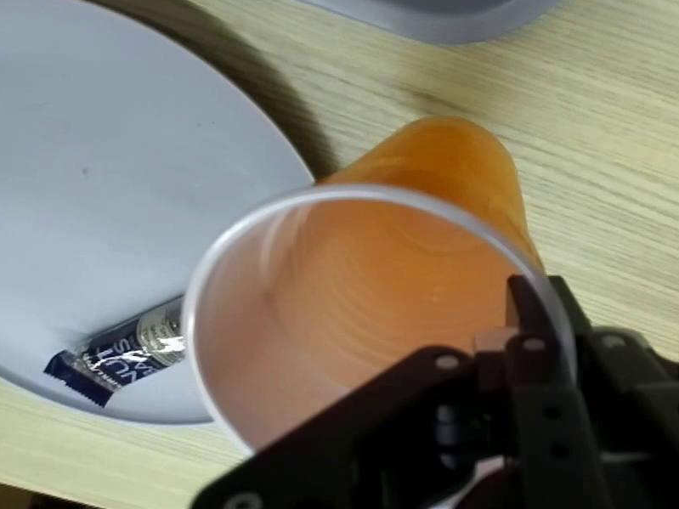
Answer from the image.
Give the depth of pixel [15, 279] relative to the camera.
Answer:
~37.9 cm
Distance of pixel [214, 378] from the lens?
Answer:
~16.9 cm
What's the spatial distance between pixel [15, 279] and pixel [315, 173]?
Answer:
~19.2 cm
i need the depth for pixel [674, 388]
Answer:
~9.6 cm
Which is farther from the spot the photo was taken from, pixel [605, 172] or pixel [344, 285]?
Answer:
pixel [605, 172]
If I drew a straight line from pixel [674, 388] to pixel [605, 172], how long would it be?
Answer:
~19.8 cm
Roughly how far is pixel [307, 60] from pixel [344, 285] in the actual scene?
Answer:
~11.1 cm
